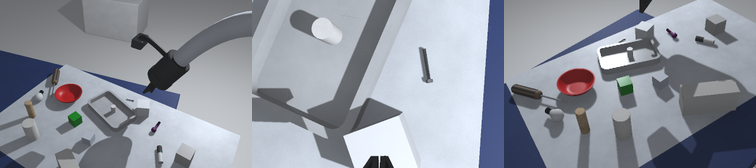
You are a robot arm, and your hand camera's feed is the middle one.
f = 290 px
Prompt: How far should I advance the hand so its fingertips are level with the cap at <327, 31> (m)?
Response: 0.087 m

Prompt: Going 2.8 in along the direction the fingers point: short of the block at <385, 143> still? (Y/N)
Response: N

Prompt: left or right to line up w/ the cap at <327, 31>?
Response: left

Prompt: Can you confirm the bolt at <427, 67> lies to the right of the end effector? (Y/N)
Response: Y

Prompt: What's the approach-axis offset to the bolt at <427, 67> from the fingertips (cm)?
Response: 9.0 cm

